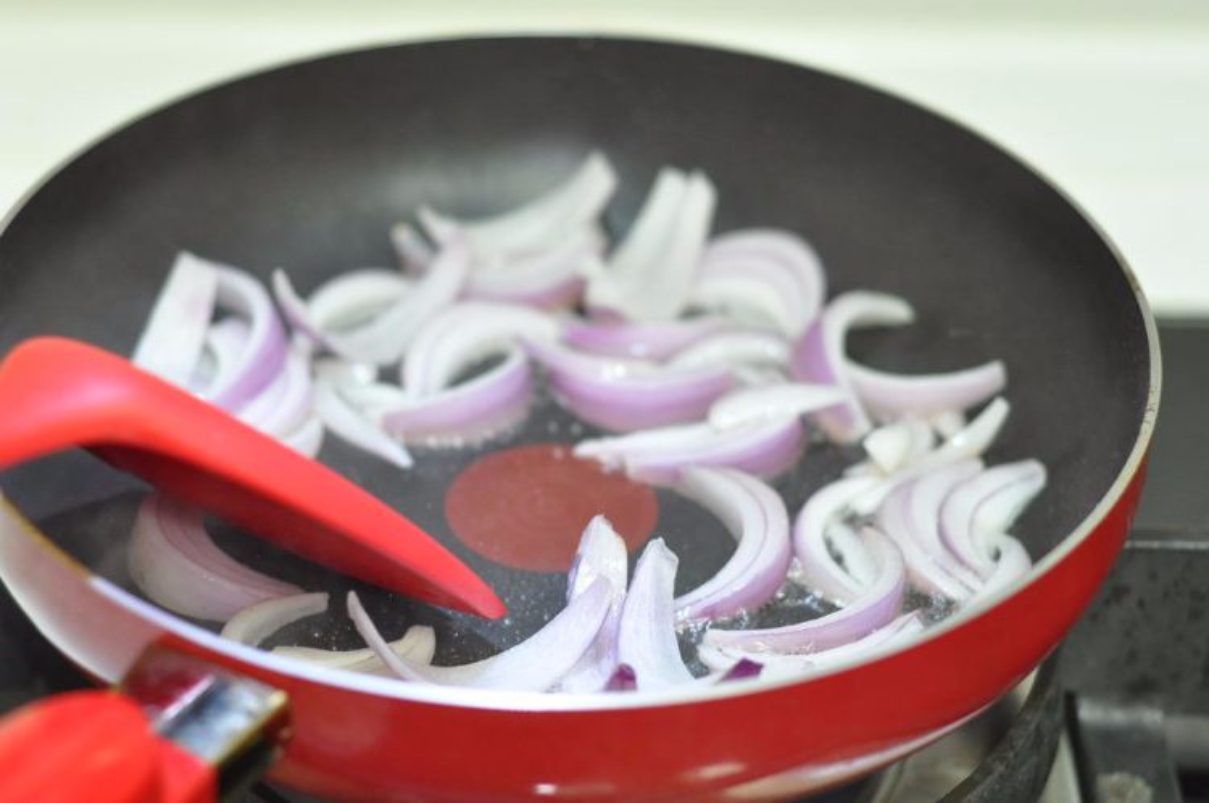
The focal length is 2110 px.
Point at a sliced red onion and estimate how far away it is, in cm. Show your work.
Location: (516, 660)
Edges: (387, 663), (594, 637)
Apparent span = √((594 − 387)² + (663 − 637)²) = 209 px
Real span ≈ 4.7 cm
Distance = focal length × real span ÷ apparent span = 2110 × 4.7 ÷ 209 = 47.4 cm
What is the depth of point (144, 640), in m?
0.410
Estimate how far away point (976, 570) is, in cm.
52.1
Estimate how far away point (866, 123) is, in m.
0.624
